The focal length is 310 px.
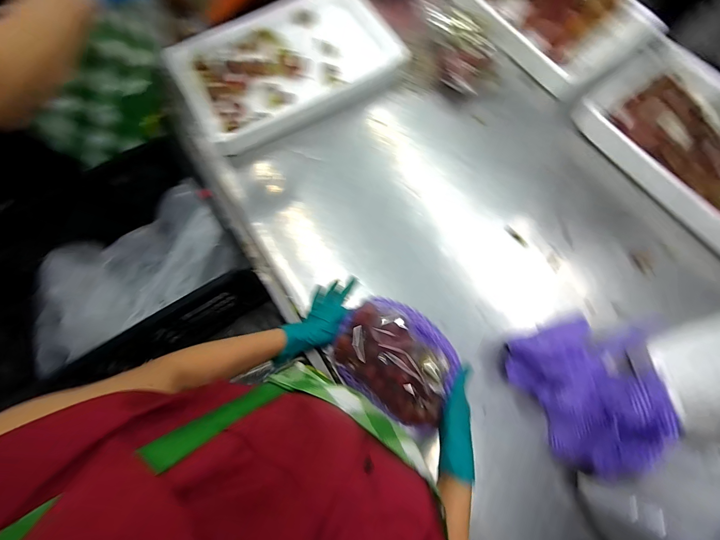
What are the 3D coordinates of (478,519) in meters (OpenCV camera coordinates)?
(0.194, 0.408, 0.512)

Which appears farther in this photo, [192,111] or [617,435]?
[192,111]

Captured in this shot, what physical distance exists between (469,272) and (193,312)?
1.948 ft

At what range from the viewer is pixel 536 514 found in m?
0.511

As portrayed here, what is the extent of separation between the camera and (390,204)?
694mm

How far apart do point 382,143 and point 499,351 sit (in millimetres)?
512

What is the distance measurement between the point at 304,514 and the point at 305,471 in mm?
23

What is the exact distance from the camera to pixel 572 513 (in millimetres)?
506

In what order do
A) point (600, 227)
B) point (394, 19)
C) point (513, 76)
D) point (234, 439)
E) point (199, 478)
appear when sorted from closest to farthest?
point (199, 478) < point (234, 439) < point (600, 227) < point (513, 76) < point (394, 19)

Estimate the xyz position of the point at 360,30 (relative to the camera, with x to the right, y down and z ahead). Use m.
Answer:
(0.002, -0.610, 0.798)

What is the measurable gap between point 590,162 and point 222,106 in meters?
0.844

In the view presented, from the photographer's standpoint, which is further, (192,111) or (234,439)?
(192,111)

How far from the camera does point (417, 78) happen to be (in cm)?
79.9

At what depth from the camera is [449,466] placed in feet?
1.367

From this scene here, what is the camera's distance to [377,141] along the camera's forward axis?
729mm

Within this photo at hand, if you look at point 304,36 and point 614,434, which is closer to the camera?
point 614,434

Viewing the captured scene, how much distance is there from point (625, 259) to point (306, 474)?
73.8 cm

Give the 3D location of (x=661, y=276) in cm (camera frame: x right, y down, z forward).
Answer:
(59.1, 1.4, 61.3)

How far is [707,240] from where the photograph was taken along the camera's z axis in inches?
24.60

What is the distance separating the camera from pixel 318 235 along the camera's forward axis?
67.2 centimetres

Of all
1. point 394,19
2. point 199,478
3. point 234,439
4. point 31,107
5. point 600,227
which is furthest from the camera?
point 394,19

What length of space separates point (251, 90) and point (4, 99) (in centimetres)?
43.5

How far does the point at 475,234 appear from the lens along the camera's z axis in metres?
0.671
